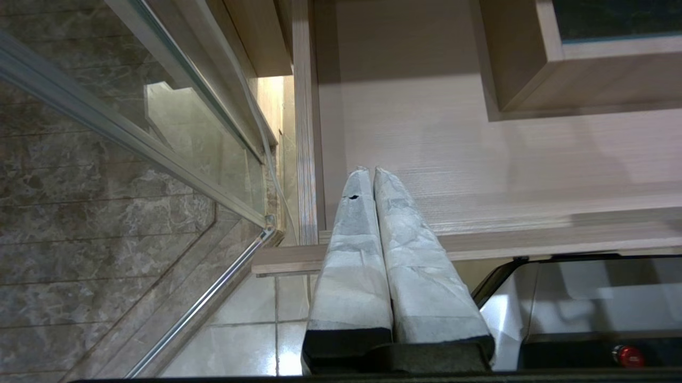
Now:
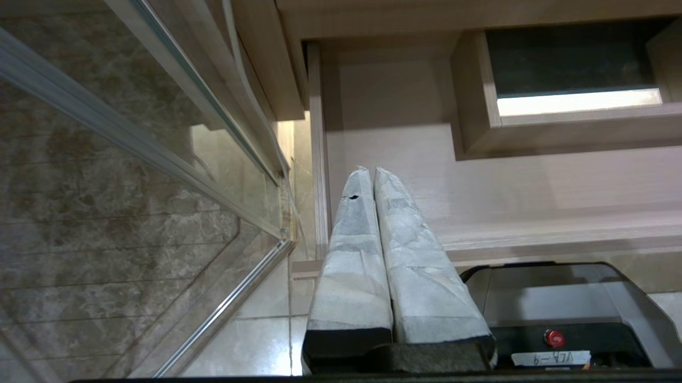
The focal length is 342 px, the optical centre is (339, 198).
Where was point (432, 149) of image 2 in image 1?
[457, 106]
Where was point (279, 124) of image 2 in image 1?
[260, 82]
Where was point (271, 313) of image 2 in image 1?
[254, 318]
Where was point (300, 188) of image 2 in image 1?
[290, 167]
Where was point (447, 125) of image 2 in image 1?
[477, 76]
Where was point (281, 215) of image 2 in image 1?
[266, 199]
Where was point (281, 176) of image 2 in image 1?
[266, 152]
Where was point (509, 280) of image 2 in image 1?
[563, 279]
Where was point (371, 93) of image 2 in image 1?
[376, 35]
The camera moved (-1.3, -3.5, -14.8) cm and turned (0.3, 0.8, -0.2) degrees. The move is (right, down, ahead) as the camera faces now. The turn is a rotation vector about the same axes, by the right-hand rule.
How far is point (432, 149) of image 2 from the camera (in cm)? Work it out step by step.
Match in image 1: (457, 106)
Lens distortion: small
With the camera's turn undone = (457, 106) rotated by (-0.3, -0.8, 0.2) degrees = (452, 109)
Parallax in y = 109 − 149 = -40 px
Pixels from centre = 109 − 198 = -89 px
Depth = (focal length × move down − pixels from centre × move ahead) ÷ parallax = (342 × (-3.5) − (-89) × (-14.8)) ÷ (-40) = (-1197 − 1317.2) ÷ (-40) = -2514.2 ÷ (-40) = 62.9 cm
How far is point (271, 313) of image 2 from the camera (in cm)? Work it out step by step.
Match in image 1: (254, 318)
Lens distortion: small
With the camera's turn undone = (254, 318) rotated by (-0.3, -0.8, 0.2) degrees = (248, 320)
Parallax in x = 248 − 271 = -23 px
Pixels from centre = 248 − 339 = -91 px
Depth = (focal length × move right − pixels from centre × move ahead) ÷ parallax = (342 × (-1.3) − (-91) × (-14.8)) ÷ (-23) = (-444.6 − 1346.8) ÷ (-23) = -1791.4 ÷ (-23) = 77.9 cm
